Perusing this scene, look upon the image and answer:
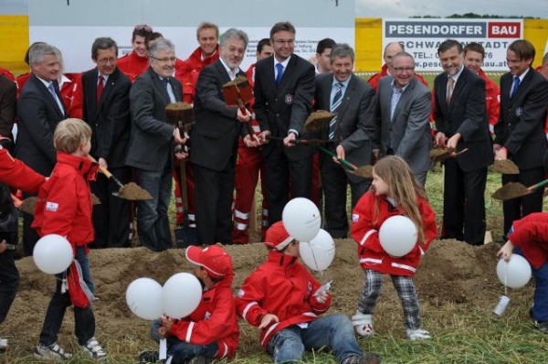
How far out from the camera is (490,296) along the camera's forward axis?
732cm

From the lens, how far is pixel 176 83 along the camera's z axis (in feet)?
28.4

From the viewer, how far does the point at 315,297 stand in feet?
18.8

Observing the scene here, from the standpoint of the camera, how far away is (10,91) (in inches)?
328

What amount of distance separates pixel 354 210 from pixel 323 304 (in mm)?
808

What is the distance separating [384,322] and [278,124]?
282 cm

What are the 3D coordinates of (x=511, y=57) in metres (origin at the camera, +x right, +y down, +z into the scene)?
(2.46, -1.30, 9.04)

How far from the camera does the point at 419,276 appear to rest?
25.6 feet

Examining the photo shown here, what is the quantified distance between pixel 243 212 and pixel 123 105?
175cm

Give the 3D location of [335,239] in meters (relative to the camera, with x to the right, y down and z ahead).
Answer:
(0.62, 0.57, 8.76)

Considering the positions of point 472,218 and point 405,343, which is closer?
point 405,343

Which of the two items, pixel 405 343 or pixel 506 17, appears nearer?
pixel 405 343

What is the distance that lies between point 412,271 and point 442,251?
2163 mm

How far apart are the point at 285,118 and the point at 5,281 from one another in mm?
3625

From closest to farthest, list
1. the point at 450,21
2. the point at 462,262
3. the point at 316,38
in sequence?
the point at 462,262 → the point at 316,38 → the point at 450,21

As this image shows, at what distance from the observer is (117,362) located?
18.4 ft

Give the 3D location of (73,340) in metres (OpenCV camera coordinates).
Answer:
(-1.41, 1.11, 6.11)

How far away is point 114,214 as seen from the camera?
8914mm

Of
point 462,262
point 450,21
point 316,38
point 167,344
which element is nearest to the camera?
point 167,344

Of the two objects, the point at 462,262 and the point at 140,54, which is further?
the point at 140,54

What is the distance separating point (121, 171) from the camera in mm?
8758

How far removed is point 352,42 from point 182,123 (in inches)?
189

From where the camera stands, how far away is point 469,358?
216 inches
